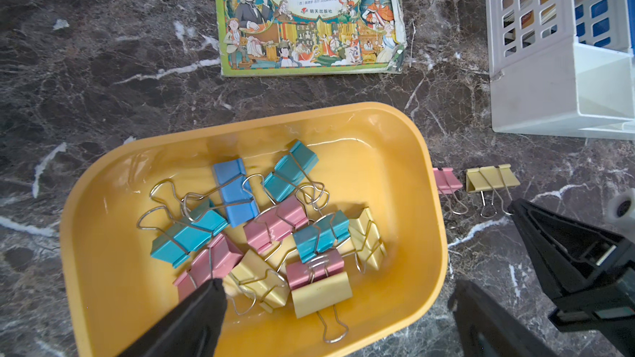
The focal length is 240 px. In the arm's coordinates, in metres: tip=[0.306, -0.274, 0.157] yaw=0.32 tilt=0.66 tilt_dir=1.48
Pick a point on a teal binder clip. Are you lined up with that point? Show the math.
Teal binder clip: pixel (294, 166)
Going straight down, the gripper lands at: (296, 235)
Error right in the picture ≈ -0.003 m
Error up in the picture ≈ 0.057 m
Picture right, in the arm's axes = (cos(yaw), sin(yaw)) = (cos(0.32), sin(0.32)) = (0.949, 0.315)
Picture up, in the arm's axes = (-sin(yaw), cos(yaw)) = (-0.315, 0.949)
Move = error right × picture right + error up × picture up = -0.003 × (0.949, 0.315) + 0.057 × (-0.315, 0.949) = (-0.021, 0.053) m
New position = tip + move = (0.306, -0.274) + (-0.021, 0.053) = (0.285, -0.221) m
Distance to move = √((-0.021)² + 0.053²) = 0.057 m
Lined up (within 0.02 m)? 0.057 ≥ 0.02, so no
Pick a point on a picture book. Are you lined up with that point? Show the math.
Picture book: pixel (309, 5)
Going straight down, the gripper lands at: (296, 235)
Error right in the picture ≈ 0.009 m
Error up in the picture ≈ 0.209 m
Picture right, in the arm's axes = (cos(yaw), sin(yaw)) = (cos(0.32), sin(0.32)) = (0.949, 0.315)
Picture up, in the arm's axes = (-sin(yaw), cos(yaw)) = (-0.315, 0.949)
Move = error right × picture right + error up × picture up = 0.009 × (0.949, 0.315) + 0.209 × (-0.315, 0.949) = (-0.057, 0.201) m
New position = tip + move = (0.306, -0.274) + (-0.057, 0.201) = (0.249, -0.073) m
Distance to move = √((-0.057)² + 0.201²) = 0.209 m
Lined up (within 0.02 m)? 0.209 ≥ 0.02, so no
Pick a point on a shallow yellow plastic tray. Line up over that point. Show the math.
Shallow yellow plastic tray: pixel (373, 170)
Going straight down, the gripper lands at: (296, 235)
Error right in the picture ≈ 0.080 m
Error up in the picture ≈ 0.056 m
Picture right, in the arm's axes = (cos(yaw), sin(yaw)) = (cos(0.32), sin(0.32)) = (0.949, 0.315)
Picture up, in the arm's axes = (-sin(yaw), cos(yaw)) = (-0.315, 0.949)
Move = error right × picture right + error up × picture up = 0.080 × (0.949, 0.315) + 0.056 × (-0.315, 0.949) = (0.058, 0.078) m
New position = tip + move = (0.306, -0.274) + (0.058, 0.078) = (0.364, -0.196) m
Distance to move = √(0.058² + 0.078²) = 0.097 m
Lined up before the move (within 0.02 m)? 0.097 ≥ 0.02, so no
